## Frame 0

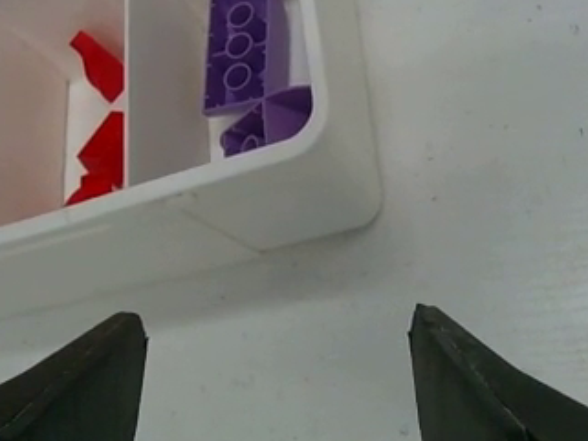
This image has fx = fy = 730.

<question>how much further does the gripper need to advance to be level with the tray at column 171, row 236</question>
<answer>approximately 9.1 cm</answer>
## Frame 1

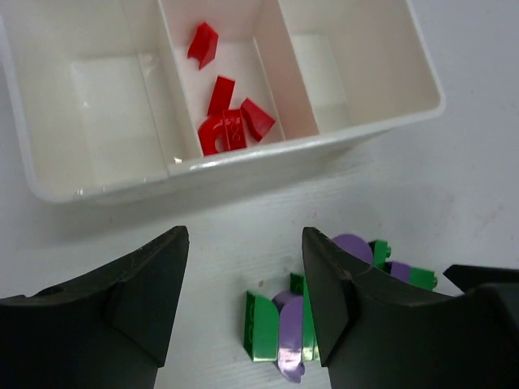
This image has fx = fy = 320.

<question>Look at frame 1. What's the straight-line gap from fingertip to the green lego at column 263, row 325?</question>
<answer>approximately 11.4 cm</answer>
